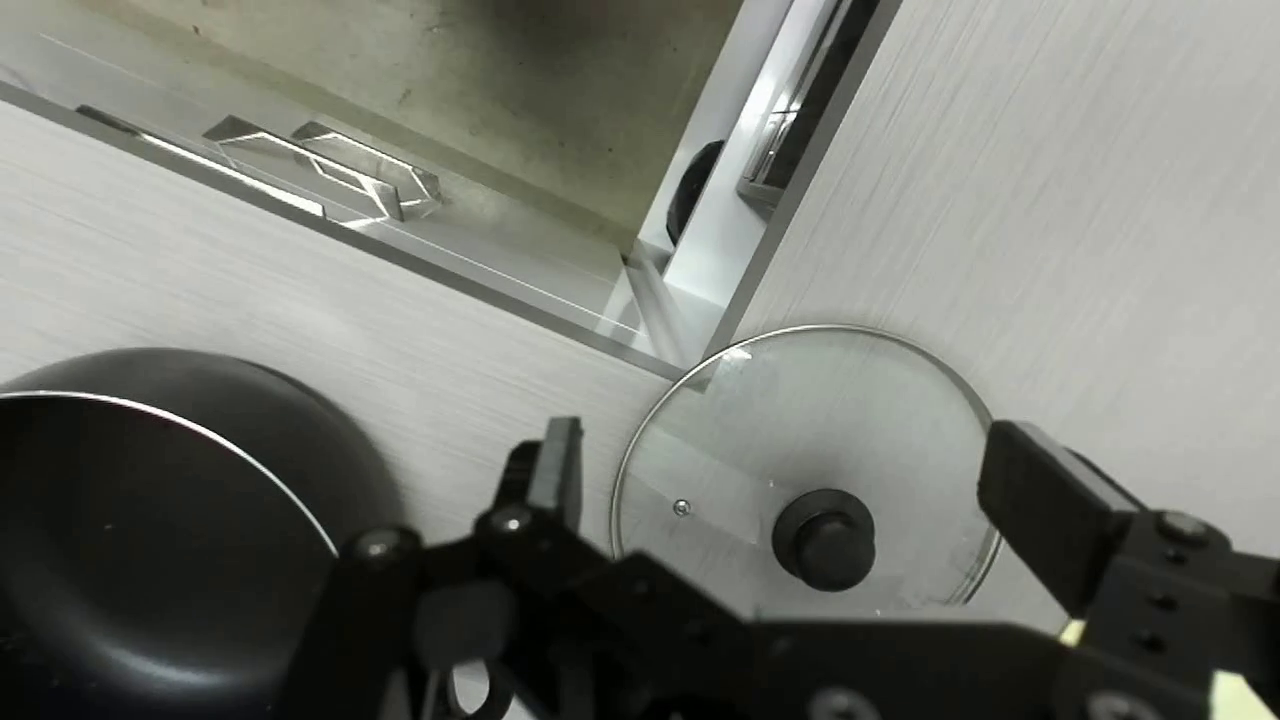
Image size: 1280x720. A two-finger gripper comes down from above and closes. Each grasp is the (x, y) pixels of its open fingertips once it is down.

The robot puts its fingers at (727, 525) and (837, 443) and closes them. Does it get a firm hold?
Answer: No

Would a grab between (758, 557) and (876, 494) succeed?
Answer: Yes

